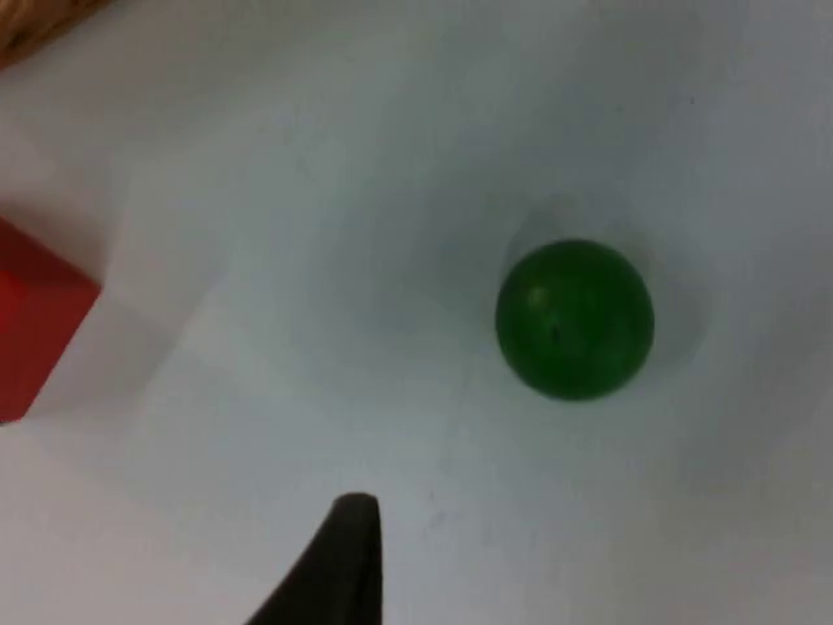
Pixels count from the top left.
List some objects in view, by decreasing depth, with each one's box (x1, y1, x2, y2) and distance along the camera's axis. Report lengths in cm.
red block: [0, 220, 100, 423], 21.3 cm
green ball: [496, 240, 655, 401], 21.0 cm

